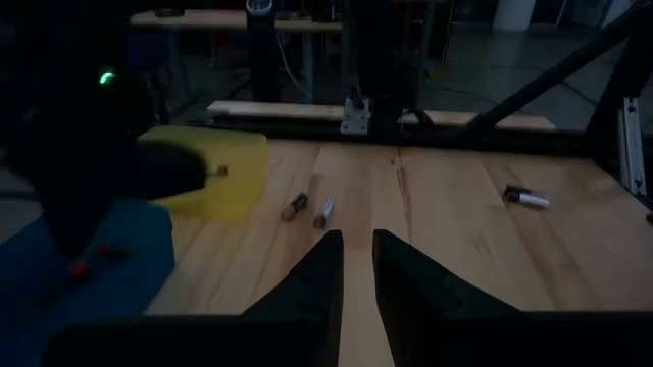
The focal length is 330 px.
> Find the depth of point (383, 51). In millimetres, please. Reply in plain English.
The camera is separated from point (383, 51) by 502 millimetres.
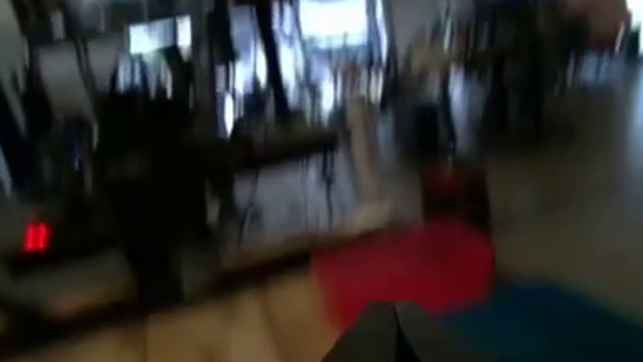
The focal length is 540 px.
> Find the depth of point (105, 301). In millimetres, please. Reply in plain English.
The camera is separated from point (105, 301) by 749 millimetres.
